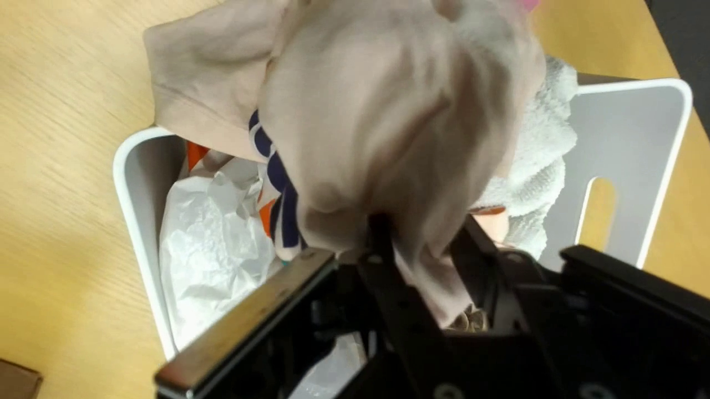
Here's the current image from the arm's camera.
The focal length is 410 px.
Input: Is the spot at (116,287) more in the foreground than the spot at (125,181)? Yes or no?
Output: No
Input: Is the spot at (132,153) more in the foreground than the spot at (319,277)? Yes or no?
Output: No
Input: Is the spot at (77,224) more in the foreground than the spot at (678,318)? Yes or no?
Output: No
Input: If you stretched a string from the spot at (132,153) straight to the spot at (116,287), how long would it be? (Unit: inches) Number only.
Output: 9.9
Input: Depth of the spot at (583,49) from the viewer? (Unit: inches) Number only.
Output: 16.9
Input: So how far is the spot at (678,318) from the spot at (319,277)? (Unit: inches) Number only.
Output: 3.4
Input: What's the straight distance from the spot at (77,224) over to the spot at (125,181)? (Unit: inches) Number only.
Output: 8.3
